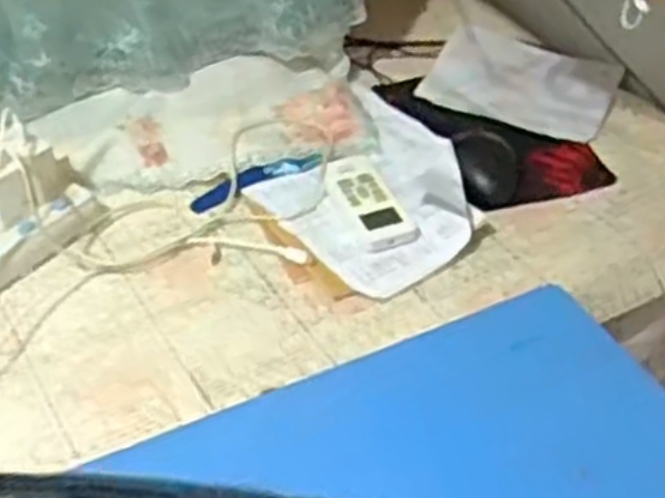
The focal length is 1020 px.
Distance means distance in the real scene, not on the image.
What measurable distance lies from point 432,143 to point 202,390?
0.378m

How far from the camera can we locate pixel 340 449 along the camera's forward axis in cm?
84.8

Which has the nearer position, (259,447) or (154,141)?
(259,447)

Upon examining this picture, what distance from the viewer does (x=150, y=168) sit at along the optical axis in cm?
104.5

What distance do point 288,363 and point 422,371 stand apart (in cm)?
11.6

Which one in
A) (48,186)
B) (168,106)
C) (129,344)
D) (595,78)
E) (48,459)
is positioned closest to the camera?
(48,459)

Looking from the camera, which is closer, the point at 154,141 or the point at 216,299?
the point at 216,299

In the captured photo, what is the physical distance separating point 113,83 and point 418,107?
34.0 cm

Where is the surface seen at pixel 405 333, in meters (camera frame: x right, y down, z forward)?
(0.065, 0.074, 0.900)

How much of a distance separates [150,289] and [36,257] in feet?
0.348

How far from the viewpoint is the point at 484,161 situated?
3.432 ft

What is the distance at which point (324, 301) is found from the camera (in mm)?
925

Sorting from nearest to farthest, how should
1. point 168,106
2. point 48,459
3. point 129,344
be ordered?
point 48,459 → point 129,344 → point 168,106

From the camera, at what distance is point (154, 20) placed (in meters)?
1.045

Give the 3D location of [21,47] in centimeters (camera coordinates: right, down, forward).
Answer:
(-31.3, -20.4, 102.8)

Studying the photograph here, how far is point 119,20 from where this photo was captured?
1064 millimetres

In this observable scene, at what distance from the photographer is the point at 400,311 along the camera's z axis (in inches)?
36.34

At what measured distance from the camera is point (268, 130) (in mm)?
1091

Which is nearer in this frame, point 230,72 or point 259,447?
point 259,447

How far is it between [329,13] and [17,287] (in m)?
0.452

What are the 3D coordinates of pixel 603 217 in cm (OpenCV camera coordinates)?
(27.3, -3.1, 101.3)

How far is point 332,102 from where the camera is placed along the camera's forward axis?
3.661 feet
